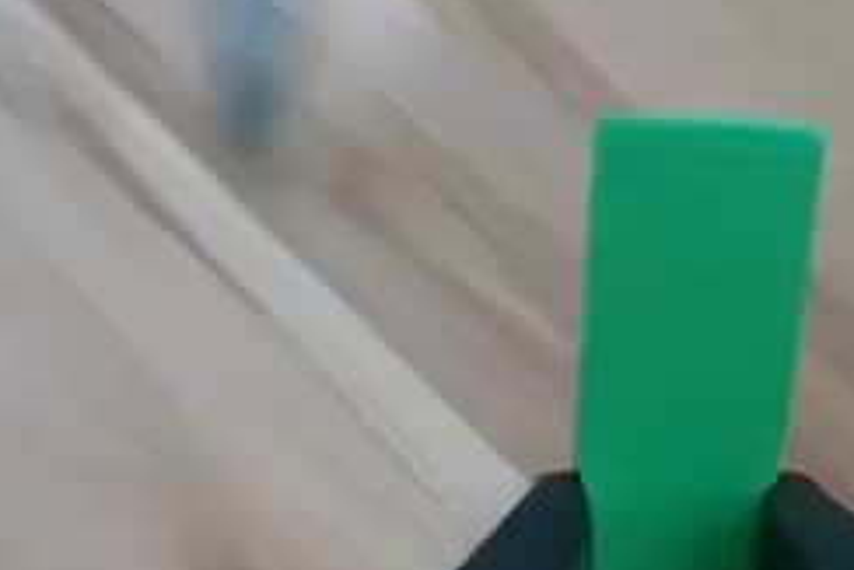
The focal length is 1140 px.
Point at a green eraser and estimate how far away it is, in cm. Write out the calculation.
Position in the image: (705, 183)
Opposite edges: (583, 356), (795, 377)
Apparent size = sqrt((795 - 583)**2 + (377 - 356)**2) = 213 px
Real size ~ 1.9 cm
Depth = focal length * real size / apparent size = 1140 * 1.9 / 213 = 10.2 cm
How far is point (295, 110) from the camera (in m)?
0.183
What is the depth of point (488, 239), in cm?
17.5
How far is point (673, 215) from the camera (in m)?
0.096
